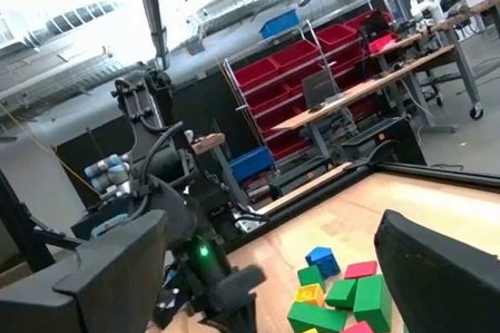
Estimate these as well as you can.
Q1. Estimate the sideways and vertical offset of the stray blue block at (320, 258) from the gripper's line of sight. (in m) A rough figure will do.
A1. right by 0.10m, down by 0.25m

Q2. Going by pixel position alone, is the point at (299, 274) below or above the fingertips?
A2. below

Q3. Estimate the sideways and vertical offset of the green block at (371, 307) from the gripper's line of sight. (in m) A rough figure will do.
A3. right by 0.12m, down by 0.22m

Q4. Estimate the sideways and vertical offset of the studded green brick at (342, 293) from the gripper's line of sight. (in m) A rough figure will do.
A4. right by 0.11m, down by 0.24m

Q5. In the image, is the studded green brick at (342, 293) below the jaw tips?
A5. yes

